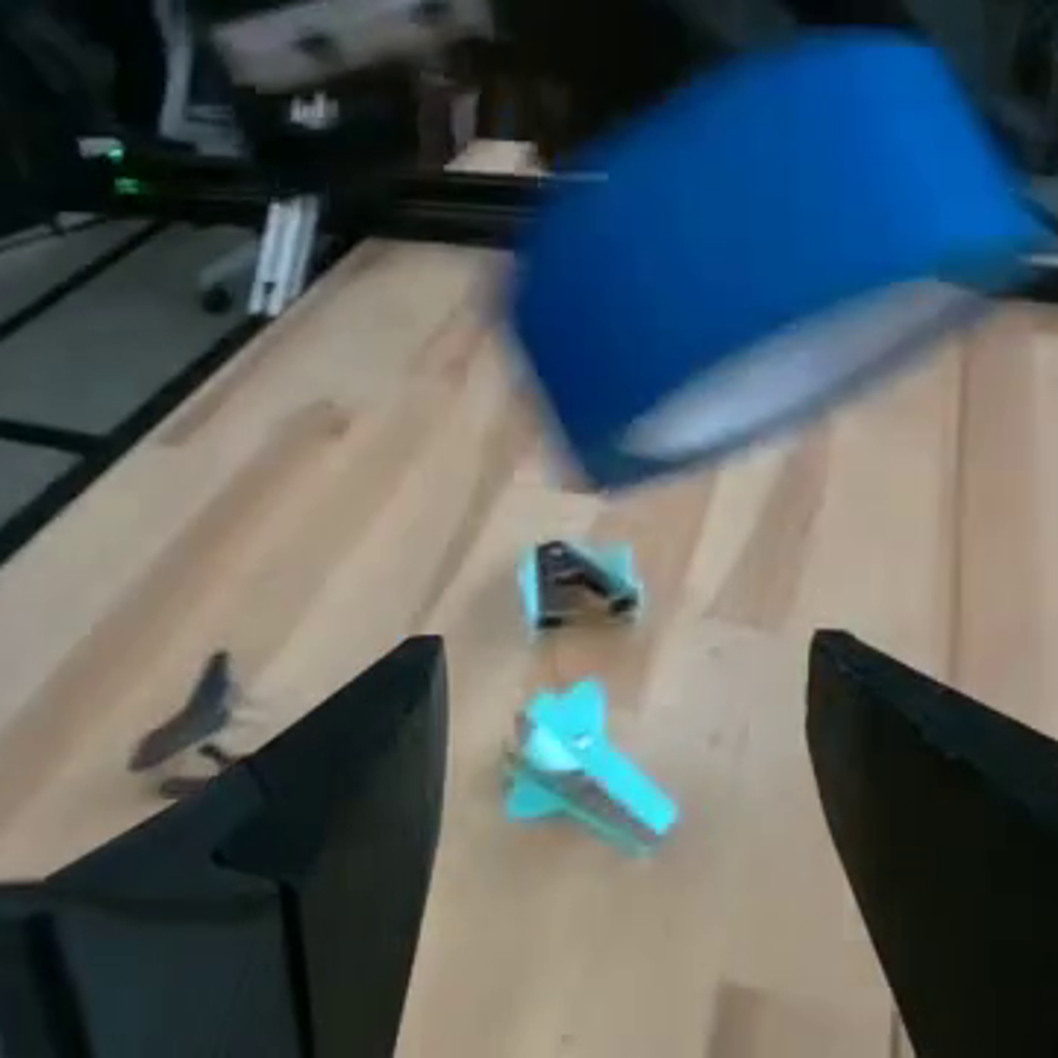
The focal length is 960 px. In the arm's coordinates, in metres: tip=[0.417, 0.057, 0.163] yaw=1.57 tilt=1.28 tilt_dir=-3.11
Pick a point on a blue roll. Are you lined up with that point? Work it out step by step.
Blue roll: at (783, 248)
Going straight down, the gripper lands: below the image
Gap right in the image ≈ 0.016 m
Gap up in the image ≈ 0.020 m
Image right, in the arm's axes = (cos(yaw), sin(yaw)) = (cos(1.57), sin(1.57)) = (0.001, 1.000)
Image up, in the arm's axes = (-sin(yaw), cos(yaw)) = (-1.000, 0.001)
Move = gap right * image right + gap up * image up = 0.016 * (0.001, 1.000) + 0.020 * (-1.000, 0.001) = (-0.020, 0.016) m
Target = tip + move = (0.417, 0.057) + (-0.020, 0.016) = (0.397, 0.073) m
Length of the move = sqrt((-0.020)^2 + 0.016^2) = 0.026 m
Lined up (within 0.02 m)? 0.026 >= 0.02, so no
